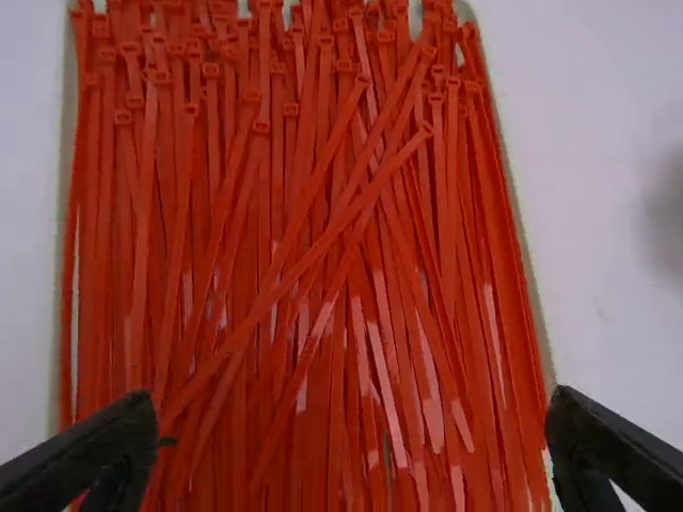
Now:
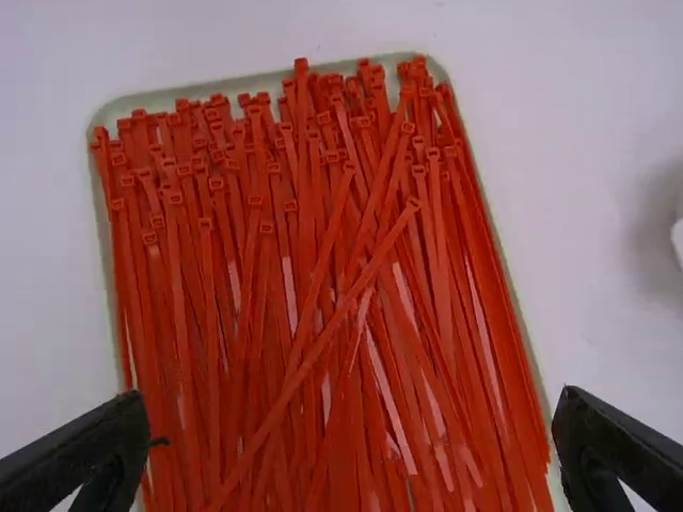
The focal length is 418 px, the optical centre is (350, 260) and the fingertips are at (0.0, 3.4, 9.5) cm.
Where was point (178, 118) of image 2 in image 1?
[178, 3]
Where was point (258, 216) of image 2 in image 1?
[253, 113]
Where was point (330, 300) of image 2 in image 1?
[322, 215]
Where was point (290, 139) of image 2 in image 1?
[300, 43]
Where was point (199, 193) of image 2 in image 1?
[188, 79]
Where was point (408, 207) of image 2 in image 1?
[420, 131]
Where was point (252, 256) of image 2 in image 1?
[239, 154]
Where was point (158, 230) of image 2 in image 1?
[134, 111]
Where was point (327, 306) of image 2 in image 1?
[317, 222]
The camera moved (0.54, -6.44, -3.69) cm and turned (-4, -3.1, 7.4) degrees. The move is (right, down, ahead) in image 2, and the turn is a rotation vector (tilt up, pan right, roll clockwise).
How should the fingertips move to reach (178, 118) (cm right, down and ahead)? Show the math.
Same point in image 1: (178, 3)
Lens distortion: small
Without the rotation = (178, 3) rotated by (4, 3.1, -7.4) degrees = (163, -8)
Shift in y = -8 - 118 = -126 px
Pixels from centre = -8 - 260 = -268 px
Depth = (focal length * move down - pixels from centre * move ahead) / shift = (418 * (-6.44) - (-268) * (-3.69)) / (-126) = (-2691.92 - 988.92) / (-126) = -3680.84 / (-126) = 29.2 cm
Right of the camera = (x - centre x) * depth / focal length = (178 - 350) * 29.2 / 418 = -12.0 cm
Down from the camera = (y - centre y) * depth / focal length = (118 - 260) * 29.2 / 418 = -9.9 cm
Offset = (right, down, depth) - fingertips = (-12.0, -9.9, 29.2) - (0.0, 3.4, 9.5) = (-12.0, -13.3, 19.7) cm
Between the fingers? no
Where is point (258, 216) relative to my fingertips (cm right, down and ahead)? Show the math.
Same point in image 1: (253, 113)
Lens distortion: small
Without the rotation = (253, 113) rotated by (4, 3.1, -7.4) degrees = (254, 94)
Shift in y = 94 - 216 = -122 px
Pixels from centre = 94 - 260 = -166 px
Depth = (focal length * move down - pixels from centre * move ahead) / shift = (418 * (-6.44) - (-166) * (-3.69)) / (-122) = (-2691.92 - 612.54) / (-122) = -3304.46 / (-122) = 27.1 cm
Right of the camera = (x - centre x) * depth / focal length = (258 - 350) * 27.1 / 418 = -6.0 cm
Down from the camera = (y - centre y) * depth / focal length = (216 - 260) * 27.1 / 418 = -2.9 cm
Offset = (right, down, depth) - fingertips = (-6.0, -2.9, 27.1) - (0.0, 3.4, 9.5) = (-6.0, -6.3, 17.6) cm
Between the fingers? no
